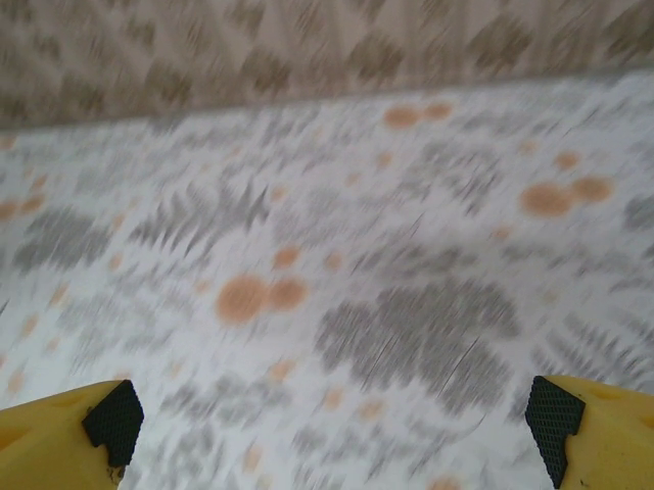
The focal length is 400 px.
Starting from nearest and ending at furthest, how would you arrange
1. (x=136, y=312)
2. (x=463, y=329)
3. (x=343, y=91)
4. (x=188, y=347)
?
1. (x=463, y=329)
2. (x=188, y=347)
3. (x=136, y=312)
4. (x=343, y=91)

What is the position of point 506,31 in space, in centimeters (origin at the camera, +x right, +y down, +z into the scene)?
(19.6, -23.8, 44.0)

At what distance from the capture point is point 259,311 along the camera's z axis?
13.50 inches

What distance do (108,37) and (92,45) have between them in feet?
0.101

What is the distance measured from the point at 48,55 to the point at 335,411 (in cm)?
58.9

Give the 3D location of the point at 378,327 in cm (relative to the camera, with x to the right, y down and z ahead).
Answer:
(3.8, 6.5, 31.5)

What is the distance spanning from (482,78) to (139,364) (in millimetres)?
480

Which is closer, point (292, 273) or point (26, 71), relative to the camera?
point (292, 273)

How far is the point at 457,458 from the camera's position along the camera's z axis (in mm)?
254

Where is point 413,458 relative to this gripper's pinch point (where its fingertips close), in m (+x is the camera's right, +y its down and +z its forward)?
(0.053, 0.104, 0.165)

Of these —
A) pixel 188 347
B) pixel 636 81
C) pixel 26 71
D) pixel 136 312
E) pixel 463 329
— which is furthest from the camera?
pixel 26 71

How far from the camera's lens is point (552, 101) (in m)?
0.421

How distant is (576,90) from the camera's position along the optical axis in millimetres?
424

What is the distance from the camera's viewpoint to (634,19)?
0.418 metres

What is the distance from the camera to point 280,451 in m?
0.276

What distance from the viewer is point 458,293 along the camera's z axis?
0.318 metres

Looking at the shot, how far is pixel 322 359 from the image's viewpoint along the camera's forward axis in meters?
0.309

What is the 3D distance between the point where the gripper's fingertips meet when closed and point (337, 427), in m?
0.207

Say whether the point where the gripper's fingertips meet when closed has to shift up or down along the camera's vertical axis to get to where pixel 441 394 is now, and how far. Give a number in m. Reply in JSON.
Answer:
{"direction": "down", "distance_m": 0.069}

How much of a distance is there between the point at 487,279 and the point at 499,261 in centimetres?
1.9

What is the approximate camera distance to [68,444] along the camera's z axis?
0.069 metres

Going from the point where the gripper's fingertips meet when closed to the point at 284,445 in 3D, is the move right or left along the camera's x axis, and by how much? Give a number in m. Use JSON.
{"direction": "left", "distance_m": 0.033}

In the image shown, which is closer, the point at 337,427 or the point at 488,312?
the point at 337,427

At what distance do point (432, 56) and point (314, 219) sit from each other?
0.845 feet

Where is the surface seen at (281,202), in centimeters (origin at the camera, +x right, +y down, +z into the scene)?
(-5.0, -4.3, 41.1)

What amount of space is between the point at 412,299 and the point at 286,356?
0.110 metres
